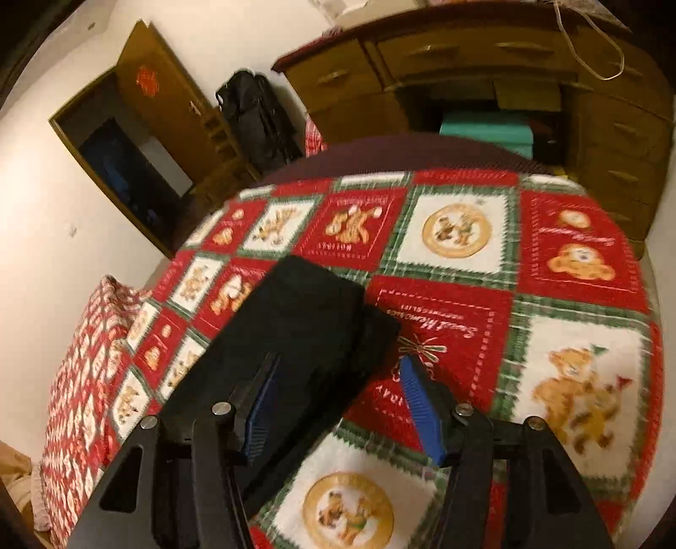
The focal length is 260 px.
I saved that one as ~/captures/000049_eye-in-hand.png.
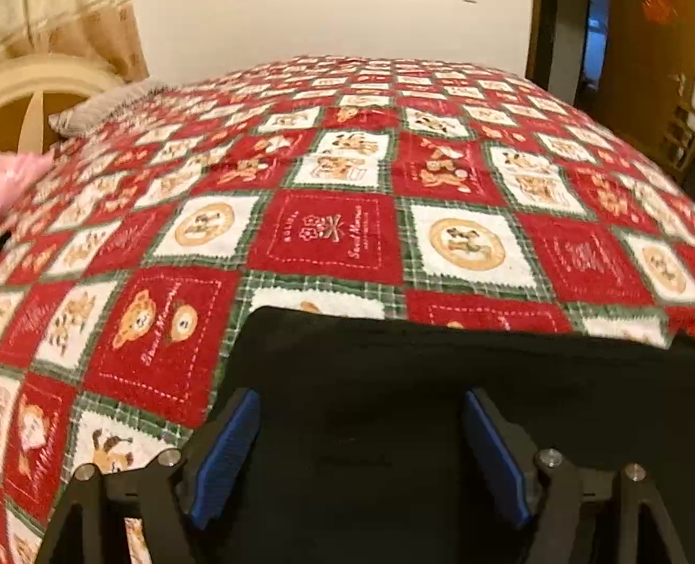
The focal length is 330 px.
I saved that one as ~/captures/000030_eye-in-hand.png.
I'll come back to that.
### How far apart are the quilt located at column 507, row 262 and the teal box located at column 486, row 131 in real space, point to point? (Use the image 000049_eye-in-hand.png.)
68.2 cm

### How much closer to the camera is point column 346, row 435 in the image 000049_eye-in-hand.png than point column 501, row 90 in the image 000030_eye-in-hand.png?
40.6 cm

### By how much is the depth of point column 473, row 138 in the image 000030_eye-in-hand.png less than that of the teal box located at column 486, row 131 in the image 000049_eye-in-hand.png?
24.1 cm

